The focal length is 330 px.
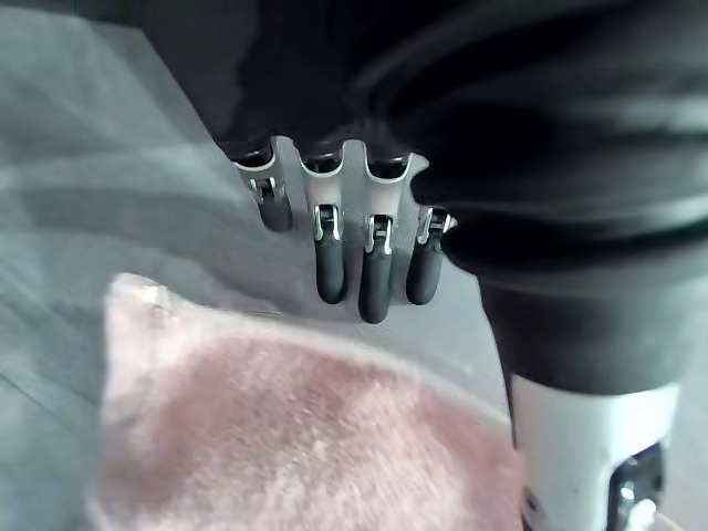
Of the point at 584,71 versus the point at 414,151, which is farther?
the point at 414,151

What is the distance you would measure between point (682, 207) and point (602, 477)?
4.3 centimetres

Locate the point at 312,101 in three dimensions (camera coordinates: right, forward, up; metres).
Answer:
(-0.011, 0.072, 0.038)

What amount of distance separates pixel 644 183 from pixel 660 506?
0.607 ft

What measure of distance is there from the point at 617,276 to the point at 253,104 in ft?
0.260

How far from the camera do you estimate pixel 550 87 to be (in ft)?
0.138

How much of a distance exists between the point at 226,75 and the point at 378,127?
3.4 cm

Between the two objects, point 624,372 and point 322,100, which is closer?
point 624,372

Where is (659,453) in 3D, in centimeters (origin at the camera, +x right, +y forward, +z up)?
(4.9, 5.4, -2.9)

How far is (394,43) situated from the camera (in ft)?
0.166

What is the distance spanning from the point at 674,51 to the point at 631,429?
0.170ft

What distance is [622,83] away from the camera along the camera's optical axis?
1.55 inches

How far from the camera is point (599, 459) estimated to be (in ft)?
0.177

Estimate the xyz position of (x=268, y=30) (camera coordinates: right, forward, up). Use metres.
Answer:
(-0.016, 0.056, 0.042)

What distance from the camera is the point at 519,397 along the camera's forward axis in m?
0.062

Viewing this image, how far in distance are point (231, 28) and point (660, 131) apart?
0.067 metres

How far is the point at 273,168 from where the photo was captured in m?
0.125

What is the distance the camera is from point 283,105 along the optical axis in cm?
7.6

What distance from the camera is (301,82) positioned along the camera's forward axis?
0.222ft

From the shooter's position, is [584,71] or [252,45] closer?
[584,71]

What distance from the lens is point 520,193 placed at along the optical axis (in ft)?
0.158
